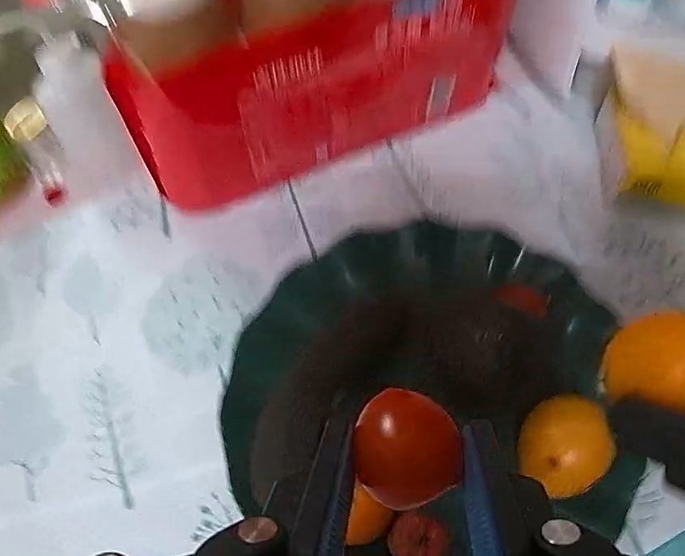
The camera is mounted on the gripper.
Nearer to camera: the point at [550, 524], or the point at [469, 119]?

The point at [550, 524].

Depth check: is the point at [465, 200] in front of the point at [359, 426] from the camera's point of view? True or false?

False.

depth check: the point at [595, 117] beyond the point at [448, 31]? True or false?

True.

